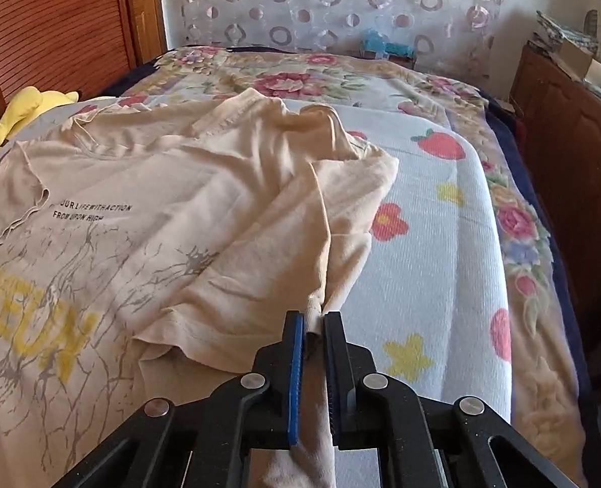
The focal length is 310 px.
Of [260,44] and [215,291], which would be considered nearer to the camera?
[215,291]

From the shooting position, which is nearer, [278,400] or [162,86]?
[278,400]

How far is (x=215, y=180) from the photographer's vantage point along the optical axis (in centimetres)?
22.0

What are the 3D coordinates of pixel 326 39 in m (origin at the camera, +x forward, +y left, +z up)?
(1.651, -0.154, 1.280)

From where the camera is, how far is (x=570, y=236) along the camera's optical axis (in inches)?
36.44

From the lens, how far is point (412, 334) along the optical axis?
14.9cm

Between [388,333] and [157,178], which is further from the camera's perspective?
[157,178]

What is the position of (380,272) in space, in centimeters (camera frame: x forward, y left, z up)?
(17.4, -4.5, -1.7)

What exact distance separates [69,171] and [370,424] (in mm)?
325

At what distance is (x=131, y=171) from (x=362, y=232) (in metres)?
0.20

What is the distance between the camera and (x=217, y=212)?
0.20 m

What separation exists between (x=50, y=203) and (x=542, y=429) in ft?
2.12

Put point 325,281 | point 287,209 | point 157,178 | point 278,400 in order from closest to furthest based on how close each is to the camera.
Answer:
point 278,400, point 325,281, point 287,209, point 157,178

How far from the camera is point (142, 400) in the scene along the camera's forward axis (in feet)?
0.40

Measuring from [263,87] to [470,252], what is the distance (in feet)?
3.06

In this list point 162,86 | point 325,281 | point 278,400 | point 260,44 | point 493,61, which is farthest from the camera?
point 260,44

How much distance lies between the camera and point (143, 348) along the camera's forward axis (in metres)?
0.14

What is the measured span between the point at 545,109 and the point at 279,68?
1.34 m

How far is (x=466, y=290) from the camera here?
0.17 metres

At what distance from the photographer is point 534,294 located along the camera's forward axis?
431mm

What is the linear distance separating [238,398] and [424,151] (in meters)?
0.25

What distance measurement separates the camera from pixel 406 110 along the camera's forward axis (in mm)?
861

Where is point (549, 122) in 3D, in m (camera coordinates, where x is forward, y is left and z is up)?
(1.104, -1.236, 0.615)
